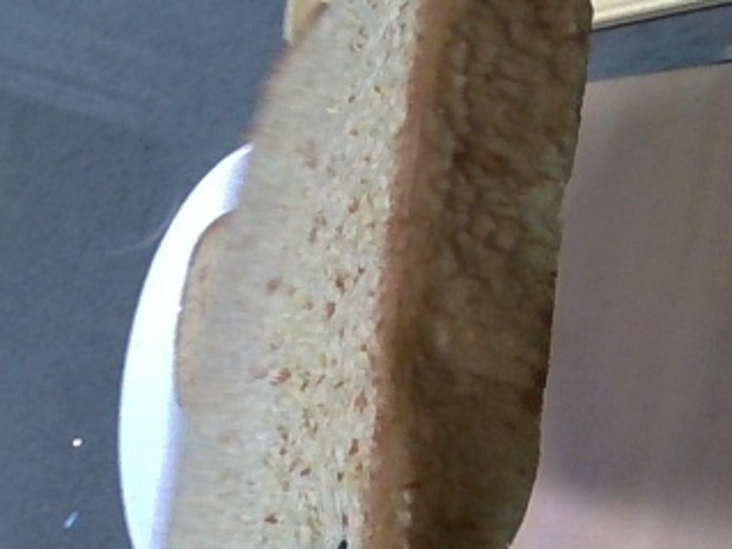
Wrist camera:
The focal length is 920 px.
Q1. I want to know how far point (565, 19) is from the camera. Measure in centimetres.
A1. 8.9 cm or so.

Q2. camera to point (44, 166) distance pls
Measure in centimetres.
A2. Point (44, 166) sits about 65.5 cm away.

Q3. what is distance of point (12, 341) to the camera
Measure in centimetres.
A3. Looks like 65.5 cm.

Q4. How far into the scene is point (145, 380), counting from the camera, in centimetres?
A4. Approximately 40.1 cm.

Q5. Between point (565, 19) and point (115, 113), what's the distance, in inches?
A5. That's roughly 20.0 in.

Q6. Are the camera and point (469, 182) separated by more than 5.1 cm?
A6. Yes

